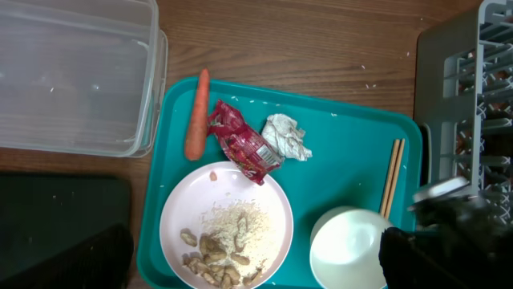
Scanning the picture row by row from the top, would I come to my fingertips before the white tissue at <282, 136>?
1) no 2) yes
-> 1
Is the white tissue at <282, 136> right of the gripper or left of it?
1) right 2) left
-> 1
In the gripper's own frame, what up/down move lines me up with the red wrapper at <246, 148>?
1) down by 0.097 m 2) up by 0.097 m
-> 1
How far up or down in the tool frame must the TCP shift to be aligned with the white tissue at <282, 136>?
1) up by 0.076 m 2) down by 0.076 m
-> 2
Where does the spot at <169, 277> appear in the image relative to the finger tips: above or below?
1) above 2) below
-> 2
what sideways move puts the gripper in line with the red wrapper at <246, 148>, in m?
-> left by 0.015 m
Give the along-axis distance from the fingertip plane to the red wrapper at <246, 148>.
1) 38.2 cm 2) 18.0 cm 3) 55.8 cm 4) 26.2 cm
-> 4
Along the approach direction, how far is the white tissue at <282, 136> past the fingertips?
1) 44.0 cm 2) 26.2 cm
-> 2
